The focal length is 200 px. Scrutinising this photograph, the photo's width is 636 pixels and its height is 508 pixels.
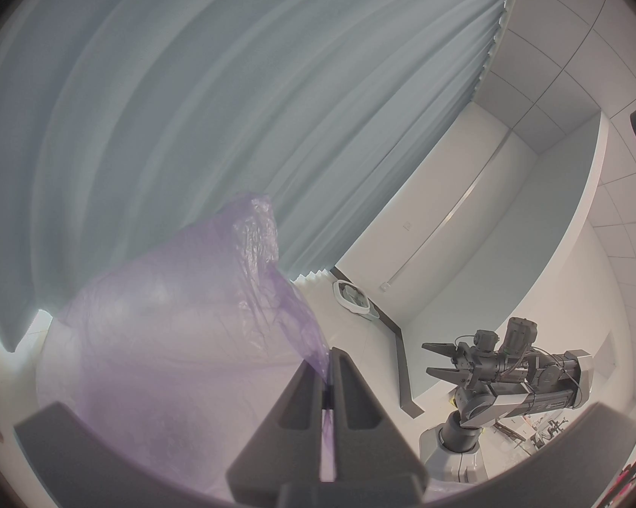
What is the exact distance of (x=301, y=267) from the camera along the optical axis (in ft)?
4.204

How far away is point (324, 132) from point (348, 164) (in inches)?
11.87

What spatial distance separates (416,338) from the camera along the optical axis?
154.6cm

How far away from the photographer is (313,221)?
0.938 m

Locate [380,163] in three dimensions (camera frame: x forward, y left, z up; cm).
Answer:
(98.5, -34.4, 49.8)

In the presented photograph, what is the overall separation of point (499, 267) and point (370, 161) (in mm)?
1399

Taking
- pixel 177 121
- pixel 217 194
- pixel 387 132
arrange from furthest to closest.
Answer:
pixel 387 132, pixel 217 194, pixel 177 121

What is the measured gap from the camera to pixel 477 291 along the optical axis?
4.280 feet

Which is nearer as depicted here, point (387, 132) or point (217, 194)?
point (217, 194)

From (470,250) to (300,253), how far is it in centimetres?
185.2

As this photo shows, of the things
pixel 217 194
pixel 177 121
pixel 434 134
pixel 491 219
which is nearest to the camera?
pixel 177 121

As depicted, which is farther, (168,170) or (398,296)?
(398,296)

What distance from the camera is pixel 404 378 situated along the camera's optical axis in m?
1.163

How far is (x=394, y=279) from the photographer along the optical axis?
198.9 cm

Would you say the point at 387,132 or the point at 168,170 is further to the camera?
the point at 387,132

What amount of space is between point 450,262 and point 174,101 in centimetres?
233.6

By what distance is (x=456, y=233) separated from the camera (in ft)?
5.917

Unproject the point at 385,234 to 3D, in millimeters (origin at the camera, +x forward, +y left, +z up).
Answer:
(2000, -721, 202)

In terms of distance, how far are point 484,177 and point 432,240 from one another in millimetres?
1001

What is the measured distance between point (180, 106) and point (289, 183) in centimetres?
41.8

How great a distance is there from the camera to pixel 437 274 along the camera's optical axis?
1.873m

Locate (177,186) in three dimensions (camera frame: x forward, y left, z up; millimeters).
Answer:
(339, 290, 138)

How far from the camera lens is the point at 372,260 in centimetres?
203.9
